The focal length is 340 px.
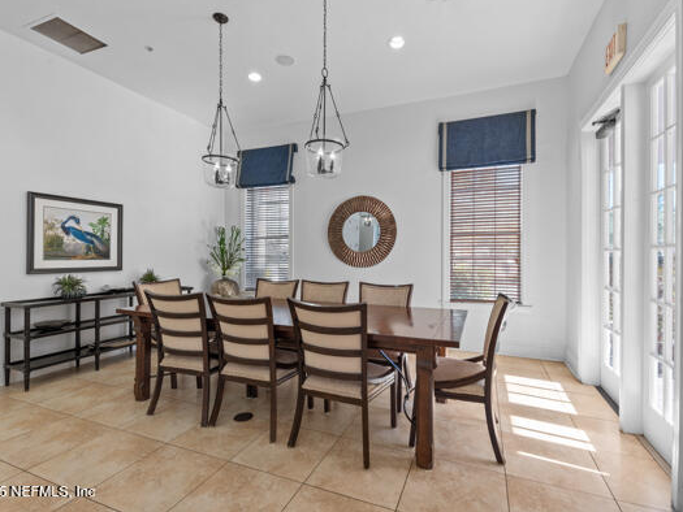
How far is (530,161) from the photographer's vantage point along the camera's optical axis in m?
3.89

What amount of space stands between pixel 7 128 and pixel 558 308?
5.97 m

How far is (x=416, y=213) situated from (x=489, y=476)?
3.14 metres

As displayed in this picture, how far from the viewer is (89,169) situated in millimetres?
3937

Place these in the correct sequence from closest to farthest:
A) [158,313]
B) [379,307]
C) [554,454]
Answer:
[554,454], [158,313], [379,307]

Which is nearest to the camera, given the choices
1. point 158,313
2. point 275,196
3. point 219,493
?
point 219,493

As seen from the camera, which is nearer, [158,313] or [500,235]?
[158,313]

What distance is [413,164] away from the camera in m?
4.50

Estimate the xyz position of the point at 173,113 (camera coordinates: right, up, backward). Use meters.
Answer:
(-2.39, 2.03, -4.89)

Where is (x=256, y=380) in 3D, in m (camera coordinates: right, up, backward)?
(-0.58, -0.85, -2.34)

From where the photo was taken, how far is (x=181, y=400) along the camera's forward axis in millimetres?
2919

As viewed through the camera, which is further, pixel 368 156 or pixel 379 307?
pixel 368 156

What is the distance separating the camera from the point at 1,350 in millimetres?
3306

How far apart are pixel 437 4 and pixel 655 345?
296 centimetres

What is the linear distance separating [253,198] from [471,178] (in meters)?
3.40

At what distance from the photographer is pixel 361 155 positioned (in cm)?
477

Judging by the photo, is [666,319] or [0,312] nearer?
[666,319]

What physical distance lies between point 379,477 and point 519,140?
3772 millimetres

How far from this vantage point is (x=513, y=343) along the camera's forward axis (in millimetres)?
4060

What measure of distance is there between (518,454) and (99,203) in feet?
15.5

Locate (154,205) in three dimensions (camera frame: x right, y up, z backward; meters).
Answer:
(-2.54, 0.68, -4.67)

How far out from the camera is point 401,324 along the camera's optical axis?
2.30m

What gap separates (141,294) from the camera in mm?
3129
